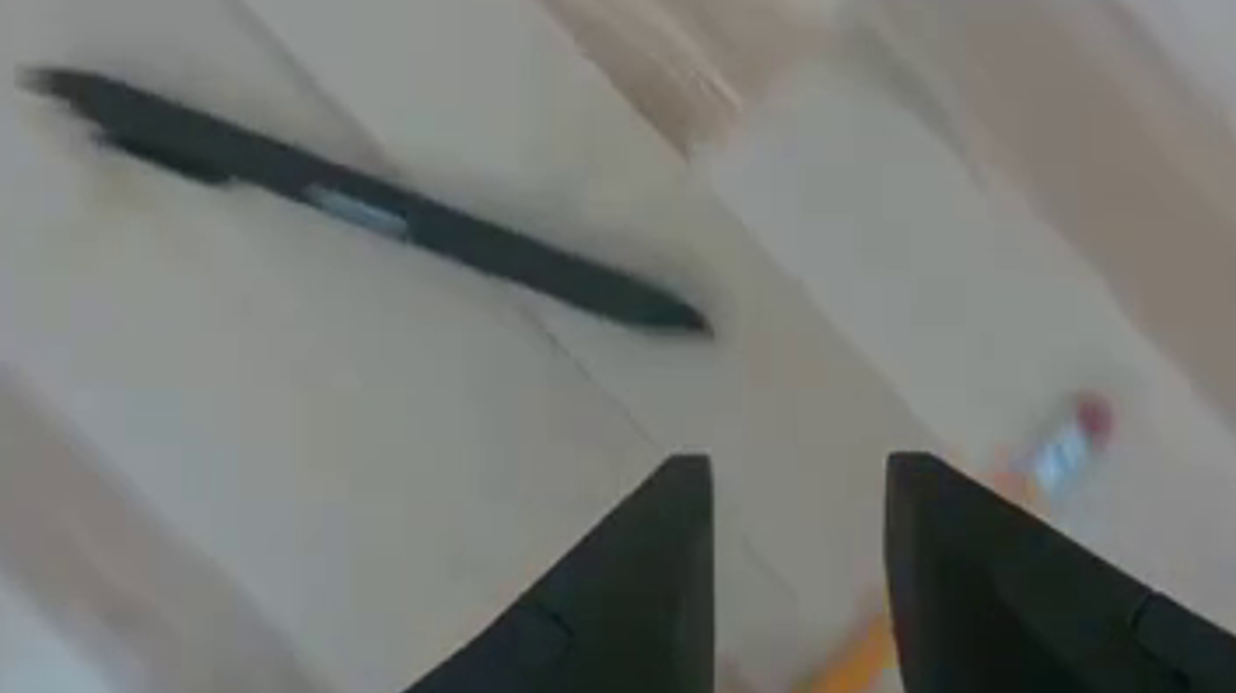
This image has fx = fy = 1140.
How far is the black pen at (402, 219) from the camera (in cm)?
23.3
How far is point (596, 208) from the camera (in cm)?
22.3
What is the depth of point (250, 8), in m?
0.225
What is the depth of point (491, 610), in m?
0.240
